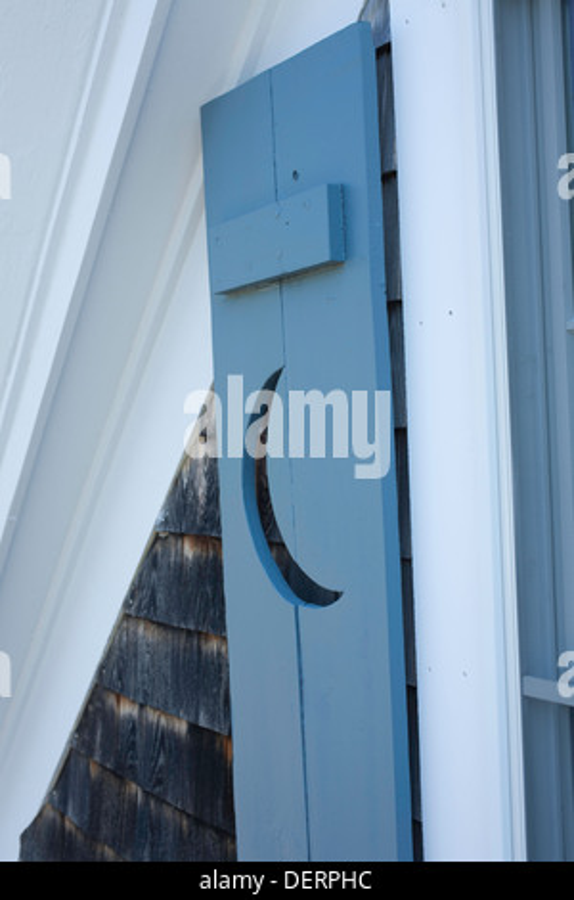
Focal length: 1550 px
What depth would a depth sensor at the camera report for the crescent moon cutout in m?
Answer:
approx. 1.63 meters
